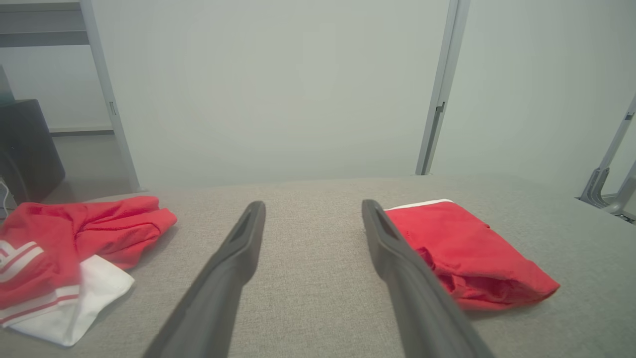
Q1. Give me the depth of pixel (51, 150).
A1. about 131.3 cm

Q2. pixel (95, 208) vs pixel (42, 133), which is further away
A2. pixel (42, 133)

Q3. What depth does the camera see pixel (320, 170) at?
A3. about 84.3 cm

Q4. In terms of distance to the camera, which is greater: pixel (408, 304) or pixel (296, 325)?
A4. pixel (296, 325)

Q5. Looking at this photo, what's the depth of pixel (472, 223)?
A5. about 30.9 cm

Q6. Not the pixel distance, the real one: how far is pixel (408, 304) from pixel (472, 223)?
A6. about 30.5 cm

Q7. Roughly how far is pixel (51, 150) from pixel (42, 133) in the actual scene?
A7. about 11.5 cm

